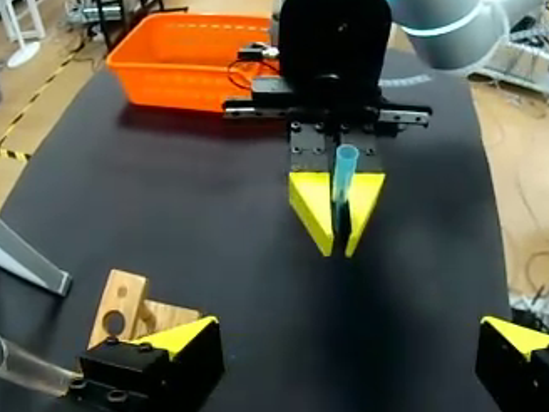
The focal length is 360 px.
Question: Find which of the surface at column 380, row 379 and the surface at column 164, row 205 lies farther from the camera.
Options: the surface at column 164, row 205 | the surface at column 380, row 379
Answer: the surface at column 164, row 205

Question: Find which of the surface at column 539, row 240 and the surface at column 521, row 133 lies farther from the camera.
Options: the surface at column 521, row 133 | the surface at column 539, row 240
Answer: the surface at column 521, row 133

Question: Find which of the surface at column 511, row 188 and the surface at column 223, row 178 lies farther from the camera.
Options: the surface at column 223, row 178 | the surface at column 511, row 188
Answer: the surface at column 511, row 188

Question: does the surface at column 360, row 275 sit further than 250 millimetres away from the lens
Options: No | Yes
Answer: Yes

